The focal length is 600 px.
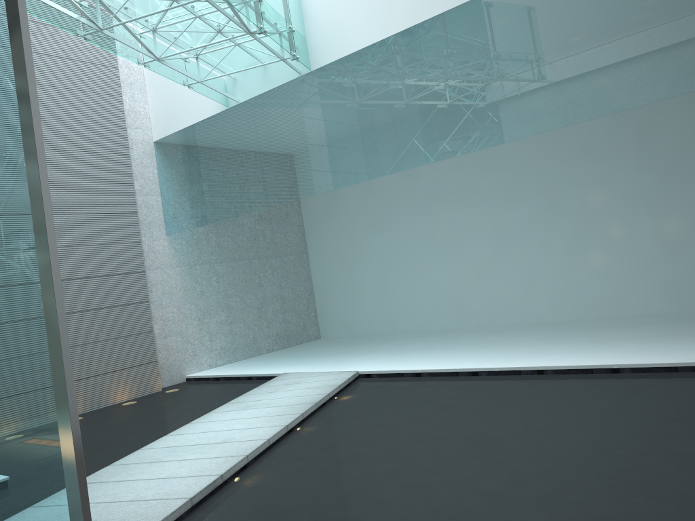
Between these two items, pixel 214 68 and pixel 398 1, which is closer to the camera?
pixel 398 1

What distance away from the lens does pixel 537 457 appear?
8.35 ft

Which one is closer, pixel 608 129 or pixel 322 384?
pixel 322 384

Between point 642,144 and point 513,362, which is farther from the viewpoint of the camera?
point 642,144

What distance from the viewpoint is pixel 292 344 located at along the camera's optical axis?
799cm

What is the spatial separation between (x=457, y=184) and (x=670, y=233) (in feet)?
7.53

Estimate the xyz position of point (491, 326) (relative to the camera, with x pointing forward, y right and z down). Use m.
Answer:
(6.79, 1.63, 0.98)

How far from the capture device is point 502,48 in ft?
13.8

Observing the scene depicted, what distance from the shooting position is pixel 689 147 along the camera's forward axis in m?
5.54

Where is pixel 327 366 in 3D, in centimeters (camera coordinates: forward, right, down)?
(568, -19, 120)

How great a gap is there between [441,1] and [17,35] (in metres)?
3.22

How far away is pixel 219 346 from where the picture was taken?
707 cm

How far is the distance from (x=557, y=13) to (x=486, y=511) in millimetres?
3206

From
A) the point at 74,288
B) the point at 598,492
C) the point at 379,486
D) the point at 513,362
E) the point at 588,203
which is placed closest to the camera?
the point at 598,492

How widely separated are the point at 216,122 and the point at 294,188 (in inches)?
50.0

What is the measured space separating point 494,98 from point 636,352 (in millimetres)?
2014

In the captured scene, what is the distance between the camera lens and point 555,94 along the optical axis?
13.1 feet

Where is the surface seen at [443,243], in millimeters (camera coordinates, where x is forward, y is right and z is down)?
(7175, 1146, 42)

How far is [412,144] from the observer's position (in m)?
4.70

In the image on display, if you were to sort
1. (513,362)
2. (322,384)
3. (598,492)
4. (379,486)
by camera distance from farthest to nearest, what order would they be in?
(322,384) > (513,362) > (379,486) > (598,492)

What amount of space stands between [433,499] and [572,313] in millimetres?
4496

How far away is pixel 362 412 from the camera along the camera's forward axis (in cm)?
387

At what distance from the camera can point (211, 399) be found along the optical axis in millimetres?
5199
